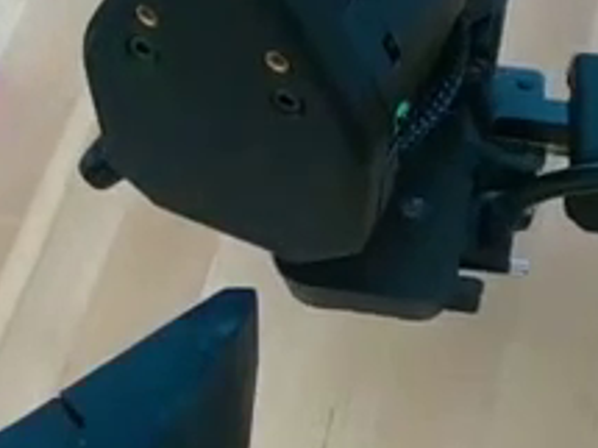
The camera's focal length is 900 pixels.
What's the depth of pixel [426, 340] in this frame? Answer: Approximately 40.1 centimetres.
What's the depth of pixel [571, 279] in this frame? Answer: Approximately 40.0 centimetres.
What's the depth of pixel [148, 443] in this frame? Answer: Approximately 7.0 centimetres.
